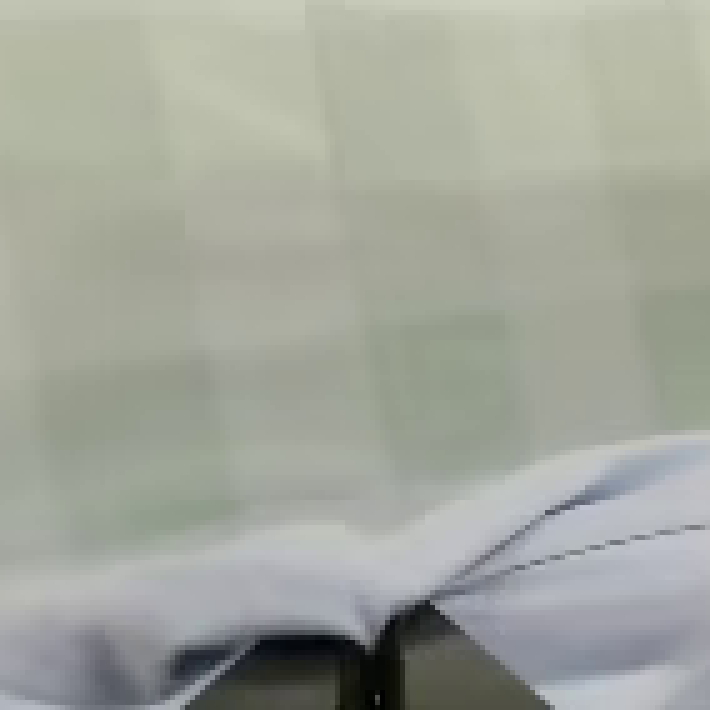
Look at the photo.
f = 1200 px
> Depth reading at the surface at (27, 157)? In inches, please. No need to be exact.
10 in
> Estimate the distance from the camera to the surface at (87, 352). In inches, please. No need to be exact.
10 in
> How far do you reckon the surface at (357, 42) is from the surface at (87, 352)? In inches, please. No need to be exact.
4 in
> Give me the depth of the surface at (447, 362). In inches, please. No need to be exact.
11 in
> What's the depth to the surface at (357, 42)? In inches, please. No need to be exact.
12 in
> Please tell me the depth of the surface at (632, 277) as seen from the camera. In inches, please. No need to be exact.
12 in
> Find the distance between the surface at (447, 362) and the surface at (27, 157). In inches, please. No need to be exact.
4 in
